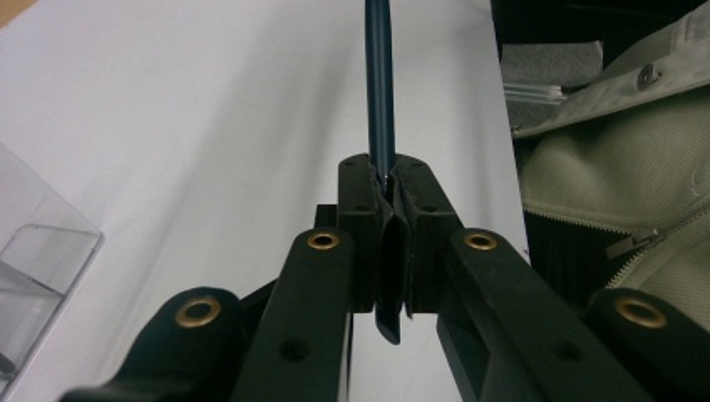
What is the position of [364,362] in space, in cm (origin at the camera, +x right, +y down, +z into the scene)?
(0.5, 7.9, 17.8)

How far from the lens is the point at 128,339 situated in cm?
18.8

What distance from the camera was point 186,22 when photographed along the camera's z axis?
0.374m

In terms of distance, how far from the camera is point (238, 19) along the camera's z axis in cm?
37.4

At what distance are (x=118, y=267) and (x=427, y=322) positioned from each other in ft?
0.592

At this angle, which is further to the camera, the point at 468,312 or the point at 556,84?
the point at 556,84

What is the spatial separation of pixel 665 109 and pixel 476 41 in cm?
16.7

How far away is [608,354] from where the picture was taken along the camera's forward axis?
0.169 feet

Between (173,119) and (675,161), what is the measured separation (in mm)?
343

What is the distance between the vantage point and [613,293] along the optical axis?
64 mm

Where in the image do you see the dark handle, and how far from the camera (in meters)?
[379, 101], 0.110 meters

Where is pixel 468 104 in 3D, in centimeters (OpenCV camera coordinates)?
(9.0, -7.7, 28.8)

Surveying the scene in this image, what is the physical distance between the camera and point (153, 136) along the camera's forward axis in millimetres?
277

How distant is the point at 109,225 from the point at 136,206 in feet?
0.062

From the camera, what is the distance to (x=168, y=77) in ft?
1.048

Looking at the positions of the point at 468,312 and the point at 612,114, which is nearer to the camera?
the point at 468,312

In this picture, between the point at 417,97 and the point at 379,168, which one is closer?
the point at 379,168

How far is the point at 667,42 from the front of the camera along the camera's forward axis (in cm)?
27.5
